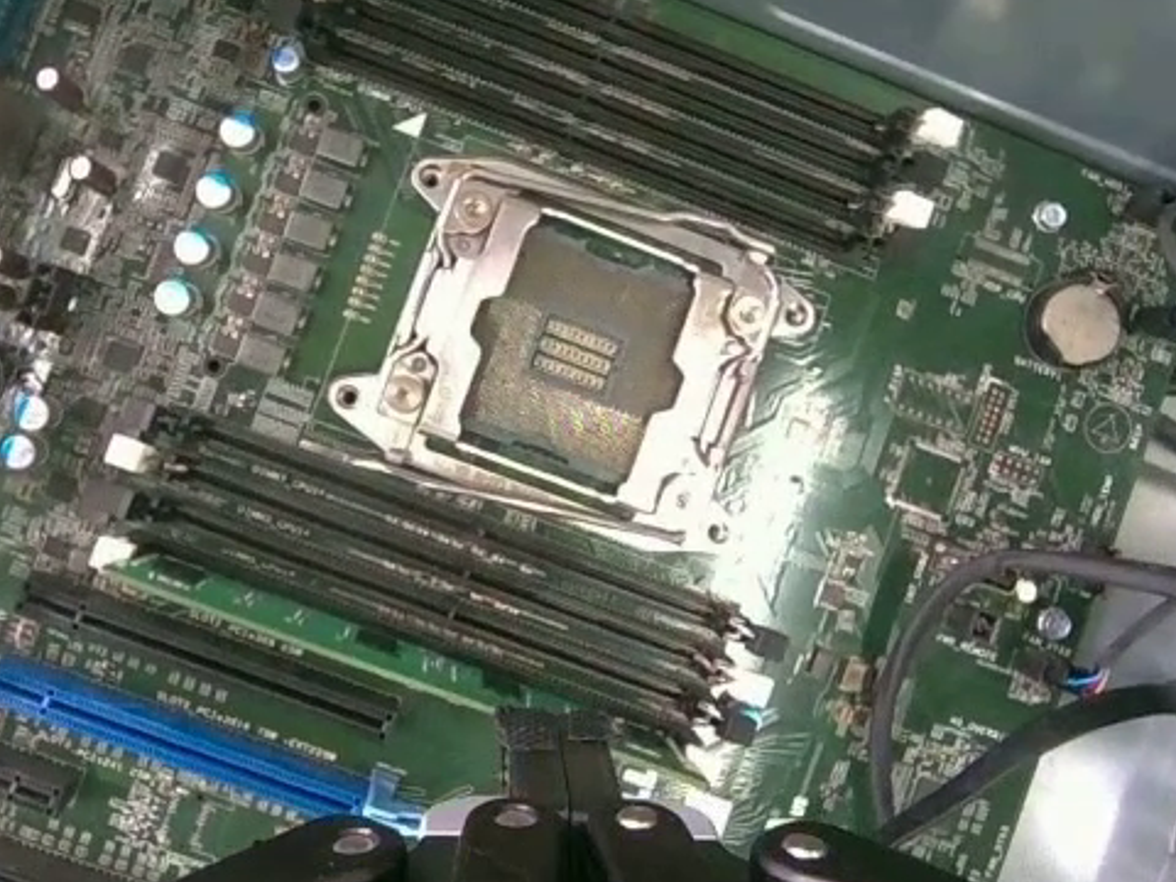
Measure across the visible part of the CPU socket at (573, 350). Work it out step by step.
Actual size ≈ 7.6 cm
Edges: (530, 507), (614, 203)
Size in the image = √((614 - 530)² + (507 - 203)²) = 315 px
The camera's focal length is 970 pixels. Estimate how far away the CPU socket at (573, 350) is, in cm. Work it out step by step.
Distance = focal length × actual size / size in the image = 970 × 7.6 / 315 = 23.4 cm
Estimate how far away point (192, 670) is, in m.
0.227
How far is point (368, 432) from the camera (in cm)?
22.9
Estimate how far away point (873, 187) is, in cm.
22.9
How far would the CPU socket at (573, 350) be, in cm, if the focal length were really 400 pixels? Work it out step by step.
Distance = focal length × actual size / size in the image = 400 × 7.6 / 315 = 9.7 cm
